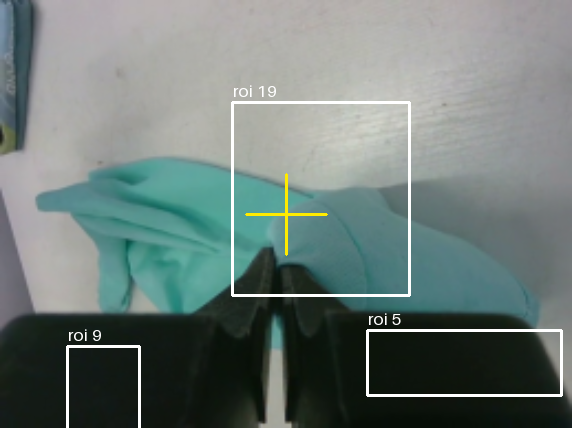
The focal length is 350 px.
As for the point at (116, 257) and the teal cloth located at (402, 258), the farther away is the point at (116, 257).
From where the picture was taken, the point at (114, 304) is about 0.49 m away.
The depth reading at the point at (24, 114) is 0.57 m.
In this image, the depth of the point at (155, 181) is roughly 0.38 m.
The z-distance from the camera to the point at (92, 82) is 0.45 m.
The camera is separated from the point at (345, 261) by 0.15 m.
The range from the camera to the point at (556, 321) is 0.22 m.
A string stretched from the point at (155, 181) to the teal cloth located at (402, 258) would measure 0.30 m.
